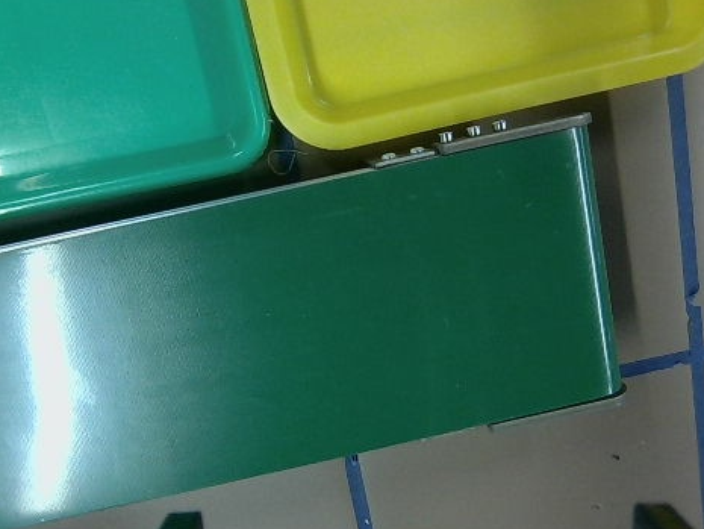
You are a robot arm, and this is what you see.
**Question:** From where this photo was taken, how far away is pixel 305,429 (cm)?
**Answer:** 37.8

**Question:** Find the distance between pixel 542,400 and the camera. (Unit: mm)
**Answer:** 383

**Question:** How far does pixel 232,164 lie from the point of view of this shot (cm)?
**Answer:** 39.1

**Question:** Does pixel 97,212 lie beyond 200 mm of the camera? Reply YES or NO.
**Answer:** YES

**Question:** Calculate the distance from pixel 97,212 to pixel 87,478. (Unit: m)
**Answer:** 0.148

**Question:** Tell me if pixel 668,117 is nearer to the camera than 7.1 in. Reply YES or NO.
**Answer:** NO

